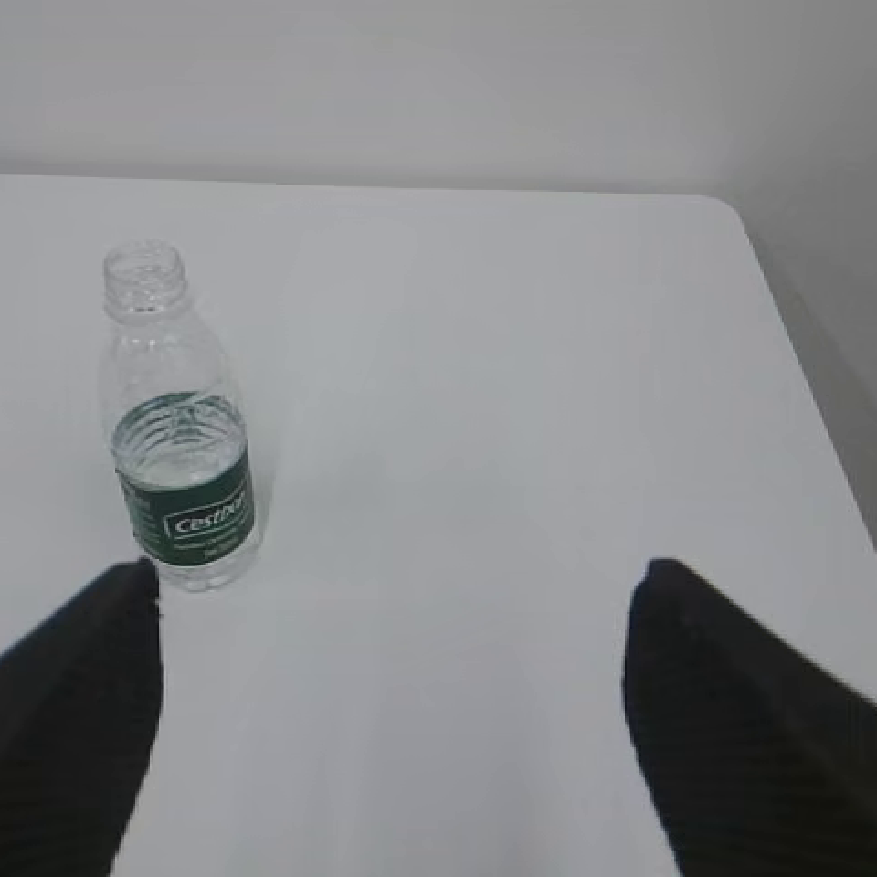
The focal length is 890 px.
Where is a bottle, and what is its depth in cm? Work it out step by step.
Location: (176, 428)
Opposite edges: (105, 430), (238, 400)
Size in pixels = sqrt((238 - 105)^2 + (430 - 400)^2) = 136 px
True size: about 5.6 cm
Depth = focal length * true size / size in pixels = 890 * 5.6 / 136 = 36.6 cm
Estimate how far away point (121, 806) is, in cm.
10.3
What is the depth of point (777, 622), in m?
0.424
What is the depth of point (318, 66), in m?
0.638
